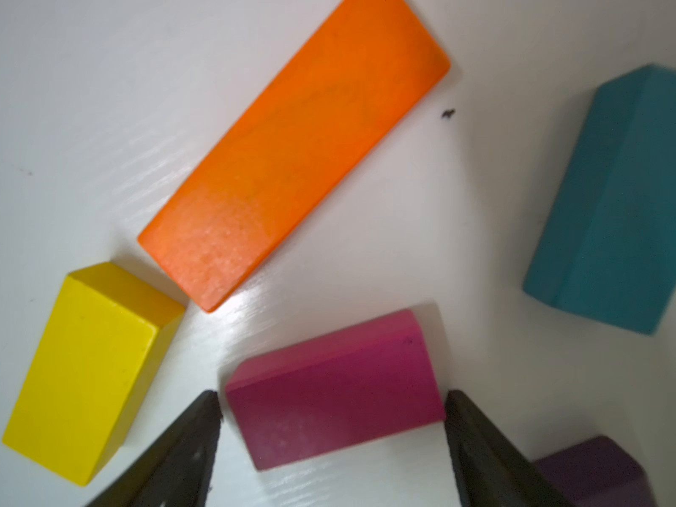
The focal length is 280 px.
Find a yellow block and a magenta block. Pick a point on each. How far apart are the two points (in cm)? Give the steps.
Yellow block: pixel (115, 321), depth ≈ 8.0 cm
Magenta block: pixel (346, 388), depth ≈ 8.1 cm
Gap in the image plane ≈ 6.8 cm
Depth gap = 8.1 − 8.0 = 0.1 cm
Distance = √(gap in the image plane² + depth gap²) = √(6.8² + 0.1²) = 6.8 cm
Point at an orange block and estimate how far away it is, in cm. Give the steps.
Location: (372, 60)
Opposite edges: (252, 105), (334, 186)
Span in pixels = √((334 − 252)² + (186 − 105)²) = 115 px
Real span ≈ 2.9 cm
Depth = focal length × real span / span in pixels = 280 × 2.9 / 115 = 7.1 cm
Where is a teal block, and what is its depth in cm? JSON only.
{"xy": [650, 161], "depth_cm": 7.1}
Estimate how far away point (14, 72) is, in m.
0.080
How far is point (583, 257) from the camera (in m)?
0.075
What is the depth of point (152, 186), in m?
0.085
